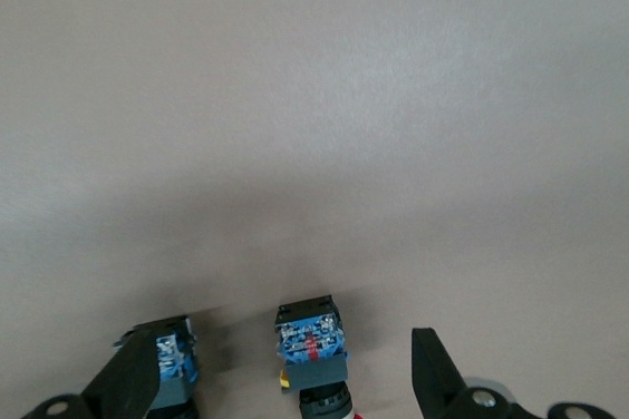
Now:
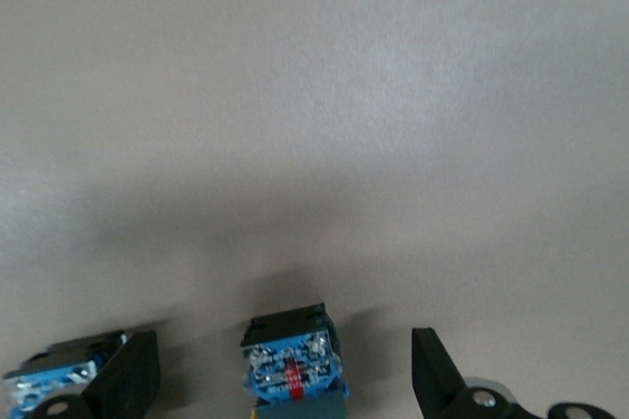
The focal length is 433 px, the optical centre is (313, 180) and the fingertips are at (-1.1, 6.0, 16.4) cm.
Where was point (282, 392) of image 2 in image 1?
[303, 355]
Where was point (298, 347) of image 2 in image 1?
[314, 324]
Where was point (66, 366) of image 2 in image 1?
[156, 337]
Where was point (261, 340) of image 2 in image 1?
[288, 320]
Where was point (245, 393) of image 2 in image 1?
[278, 356]
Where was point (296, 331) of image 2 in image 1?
[312, 314]
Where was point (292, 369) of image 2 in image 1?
[310, 339]
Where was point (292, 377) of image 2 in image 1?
[310, 345]
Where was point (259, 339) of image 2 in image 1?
[286, 319]
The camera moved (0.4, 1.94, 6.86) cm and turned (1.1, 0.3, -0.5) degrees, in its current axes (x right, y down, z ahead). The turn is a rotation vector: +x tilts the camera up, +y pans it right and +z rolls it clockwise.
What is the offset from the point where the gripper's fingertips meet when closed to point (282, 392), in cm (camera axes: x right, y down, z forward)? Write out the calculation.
Same point in image 1: (303, 355)
Lens distortion: small
Corrected for the turn = (303, 355) rotated by (-1.1, -0.3, 0.5) degrees = (299, 365)
Parallax in y = 365 - 392 = -27 px
Pixels from centre = 365 - 180 = 185 px
Depth = (focal length * move down - pixels from centre * move ahead) / parallax = (433 * 1.94 - 185 * 6.86) / (-27) = (840.02 - 1269.1) / (-27) = -429.08 / (-27) = 15.9 cm
Right of the camera = (x - centre x) * depth / focal length = (282 - 313) * 15.9 / 433 = -1.1 cm
Down from the camera = (y - centre y) * depth / focal length = (392 - 180) * 15.9 / 433 = 7.8 cm
From the fingertips = (right, down, depth) - fingertips = (-1.1, 7.8, 15.9) - (-1.1, 6.0, 16.4) = (0.0, 1.8, -0.5) cm
Would closing now pinch that exact spot? no
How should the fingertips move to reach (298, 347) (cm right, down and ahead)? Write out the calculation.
Same point in image 1: (314, 324)
Lens distortion: small
Corrected for the turn = (314, 324) rotated by (-1.1, -0.3, 0.5) degrees = (310, 333)
Parallax in y = 333 - 347 = -14 px
Pixels from centre = 333 - 180 = 153 px
Depth = (focal length * move down - pixels from centre * move ahead) / parallax = (433 * 1.94 - 153 * 6.86) / (-14) = (840.02 - 1049.58) / (-14) = -209.56 / (-14) = 15.0 cm
Right of the camera = (x - centre x) * depth / focal length = (298 - 313) * 15.0 / 433 = -0.5 cm
Down from the camera = (y - centre y) * depth / focal length = (347 - 180) * 15.0 / 433 = 5.8 cm
From the fingertips = (right, down, depth) - fingertips = (-0.5, 5.8, 15.0) - (-1.1, 6.0, 16.4) = (0.6, -0.2, -1.4) cm
Would closing now pinch that exact spot? yes
